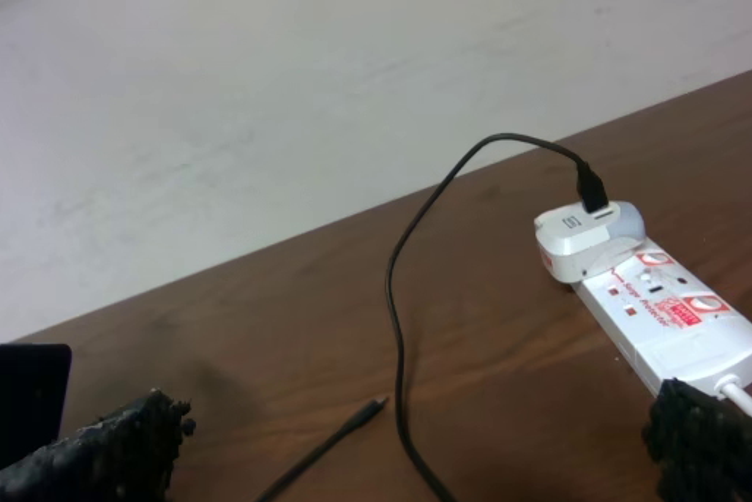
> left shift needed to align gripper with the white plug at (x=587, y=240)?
no
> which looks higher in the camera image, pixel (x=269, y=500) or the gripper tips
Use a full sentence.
In the camera image, the gripper tips appear higher than pixel (x=269, y=500).
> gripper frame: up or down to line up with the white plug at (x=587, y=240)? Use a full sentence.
In the end effector's frame, pointing straight at the white plug at (x=587, y=240) requires the gripper to move down.
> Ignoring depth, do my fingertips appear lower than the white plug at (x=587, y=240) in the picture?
Yes.
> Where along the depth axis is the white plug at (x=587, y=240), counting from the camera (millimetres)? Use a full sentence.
The depth of the white plug at (x=587, y=240) is 331 mm.
